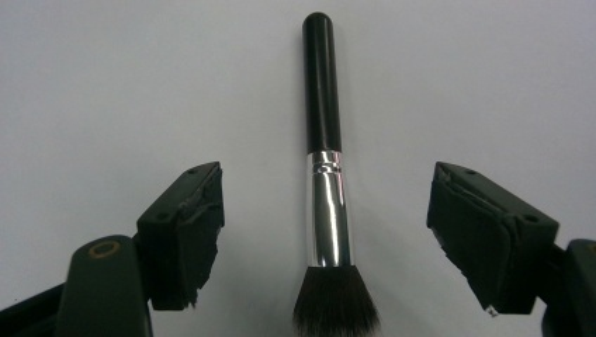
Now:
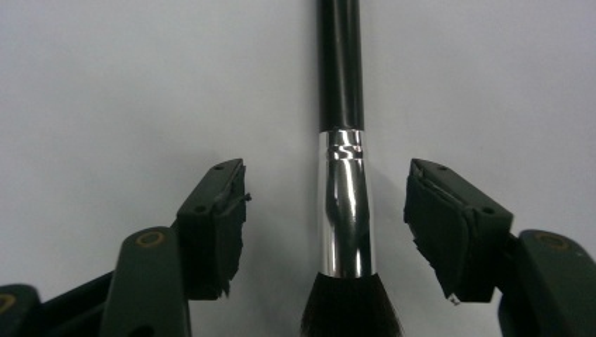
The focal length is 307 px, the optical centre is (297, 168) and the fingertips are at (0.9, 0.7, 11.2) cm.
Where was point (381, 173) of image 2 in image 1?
[358, 189]
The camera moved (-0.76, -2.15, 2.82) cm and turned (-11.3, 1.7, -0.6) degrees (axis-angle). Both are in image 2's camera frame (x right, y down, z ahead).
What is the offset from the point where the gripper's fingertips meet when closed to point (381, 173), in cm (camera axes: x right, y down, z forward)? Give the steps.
Same point in image 1: (358, 189)
Lens distortion: small
Corrected for the turn = (358, 189) rotated by (11.3, -1.7, 0.6) degrees = (349, 129)
Shift in y = 129 - 173 = -44 px
Pixels from centre = 129 - 168 = -39 px
Depth = (focal length * move down - pixels from centre * move ahead) / shift = (307 * (-2.15) - (-39) * 2.82) / (-44) = (-660.05 - (-109.98)) / (-44) = -550.07 / (-44) = 12.5 cm
Right of the camera = (x - centre x) * depth / focal length = (381 - 297) * 12.5 / 307 = 3.4 cm
Down from the camera = (y - centre y) * depth / focal length = (173 - 168) * 12.5 / 307 = 0.2 cm
Offset = (right, down, depth) - fingertips = (3.4, 0.2, 12.5) - (0.9, 0.7, 11.2) = (2.5, -0.5, 1.3) cm
Between the fingers? maybe
